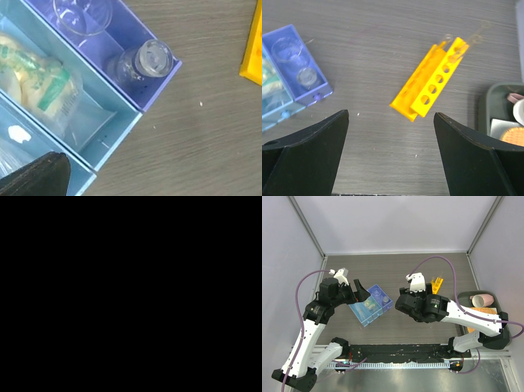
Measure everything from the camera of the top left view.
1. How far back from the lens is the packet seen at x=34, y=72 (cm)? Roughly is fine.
35
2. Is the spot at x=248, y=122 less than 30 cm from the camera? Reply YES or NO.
NO
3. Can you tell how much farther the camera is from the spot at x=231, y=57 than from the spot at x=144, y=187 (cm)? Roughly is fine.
8
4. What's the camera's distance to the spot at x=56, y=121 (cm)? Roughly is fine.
35
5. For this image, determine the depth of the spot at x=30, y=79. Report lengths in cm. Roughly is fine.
35
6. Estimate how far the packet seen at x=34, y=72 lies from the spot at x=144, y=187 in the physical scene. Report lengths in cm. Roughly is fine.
19
